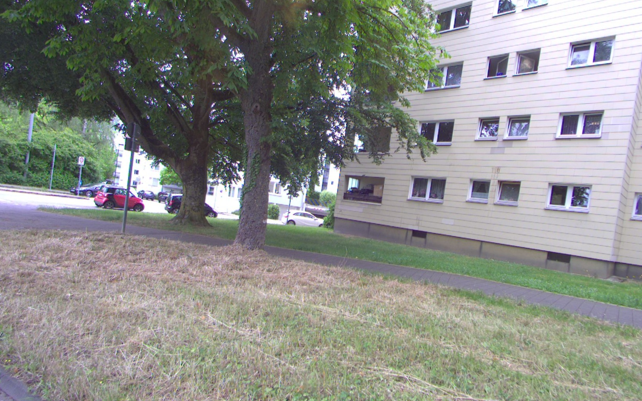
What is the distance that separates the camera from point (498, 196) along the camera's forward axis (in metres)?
16.2

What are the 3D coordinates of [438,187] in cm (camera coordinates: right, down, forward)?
(574, -60, 1875)

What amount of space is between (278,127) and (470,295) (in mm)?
4647

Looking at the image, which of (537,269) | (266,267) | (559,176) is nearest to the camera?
(266,267)

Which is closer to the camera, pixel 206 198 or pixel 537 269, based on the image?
pixel 537 269

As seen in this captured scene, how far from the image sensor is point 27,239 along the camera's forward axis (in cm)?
751

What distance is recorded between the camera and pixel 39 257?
6084 mm

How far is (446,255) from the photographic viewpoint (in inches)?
602

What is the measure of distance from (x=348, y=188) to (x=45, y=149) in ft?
107

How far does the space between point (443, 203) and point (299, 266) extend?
12.3 metres

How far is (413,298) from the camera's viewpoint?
18.9 feet

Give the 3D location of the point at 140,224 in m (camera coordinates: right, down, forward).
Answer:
(-6.69, 0.88, 14.76)

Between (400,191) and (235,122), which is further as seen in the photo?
(400,191)

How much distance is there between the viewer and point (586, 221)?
538 inches

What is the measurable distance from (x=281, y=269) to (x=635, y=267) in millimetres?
14169

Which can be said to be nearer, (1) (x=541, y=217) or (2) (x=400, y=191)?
(1) (x=541, y=217)

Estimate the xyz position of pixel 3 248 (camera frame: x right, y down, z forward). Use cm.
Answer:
(-504, 74, 640)

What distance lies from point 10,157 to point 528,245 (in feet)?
138

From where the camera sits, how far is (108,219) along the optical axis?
1585 centimetres

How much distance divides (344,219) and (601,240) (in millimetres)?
12266

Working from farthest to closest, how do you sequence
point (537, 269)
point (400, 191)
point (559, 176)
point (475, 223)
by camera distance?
point (400, 191), point (475, 223), point (559, 176), point (537, 269)

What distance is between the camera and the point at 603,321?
586 centimetres

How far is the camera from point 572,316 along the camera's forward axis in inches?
239
